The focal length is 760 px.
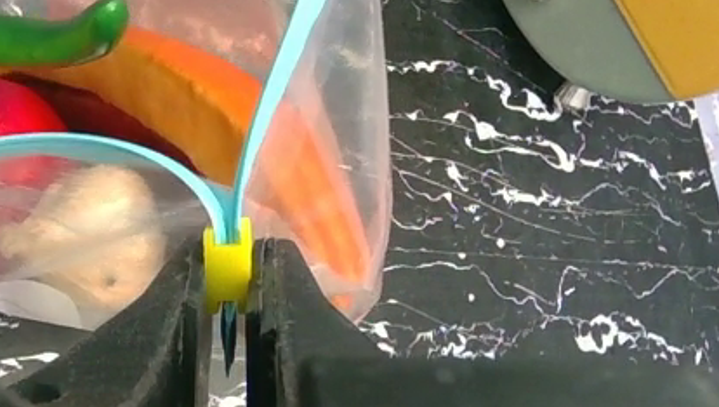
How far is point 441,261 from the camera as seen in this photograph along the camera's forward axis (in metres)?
0.48

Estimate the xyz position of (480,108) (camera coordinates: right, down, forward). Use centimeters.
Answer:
(8.4, -6.7, 54.1)

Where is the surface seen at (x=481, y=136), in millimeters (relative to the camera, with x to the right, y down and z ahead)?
(84, -47, 535)

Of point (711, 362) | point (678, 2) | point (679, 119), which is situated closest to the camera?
point (678, 2)

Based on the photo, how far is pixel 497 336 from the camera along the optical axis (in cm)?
49.1

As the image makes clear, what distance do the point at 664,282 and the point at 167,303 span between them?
1.819 feet

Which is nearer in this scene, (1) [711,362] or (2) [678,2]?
(2) [678,2]

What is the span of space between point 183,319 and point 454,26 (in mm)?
482

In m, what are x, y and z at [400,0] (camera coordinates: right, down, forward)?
(0.028, -0.142, 0.529)

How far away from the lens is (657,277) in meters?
0.59

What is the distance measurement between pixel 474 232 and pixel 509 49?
0.514ft

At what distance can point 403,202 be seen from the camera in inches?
18.85

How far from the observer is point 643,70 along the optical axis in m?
0.51

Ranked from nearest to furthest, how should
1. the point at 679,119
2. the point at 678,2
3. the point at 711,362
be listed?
1. the point at 678,2
2. the point at 711,362
3. the point at 679,119

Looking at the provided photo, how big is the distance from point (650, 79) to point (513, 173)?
0.348ft

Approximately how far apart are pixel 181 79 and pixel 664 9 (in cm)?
39.7

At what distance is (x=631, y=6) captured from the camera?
490mm

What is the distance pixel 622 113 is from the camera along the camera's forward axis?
62.9cm

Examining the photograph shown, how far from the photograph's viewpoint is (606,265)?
1.854ft

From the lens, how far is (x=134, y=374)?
79mm

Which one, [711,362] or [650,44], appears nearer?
[650,44]

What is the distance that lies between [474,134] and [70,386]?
1.554 feet
